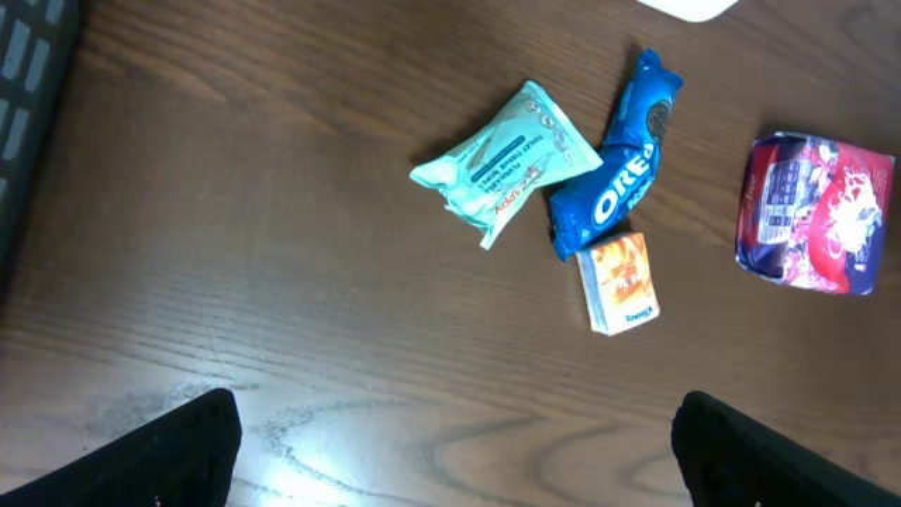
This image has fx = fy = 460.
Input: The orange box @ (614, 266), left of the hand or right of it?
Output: Confirmed: right.
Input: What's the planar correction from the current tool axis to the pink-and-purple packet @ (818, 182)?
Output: You'd move 312 millimetres right and 43 millimetres down.
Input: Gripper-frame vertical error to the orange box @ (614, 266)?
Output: The gripper should go 95 millimetres down.
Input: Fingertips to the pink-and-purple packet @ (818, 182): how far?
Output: The gap is 439 millimetres.
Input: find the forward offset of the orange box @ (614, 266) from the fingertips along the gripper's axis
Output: 250 millimetres ahead.
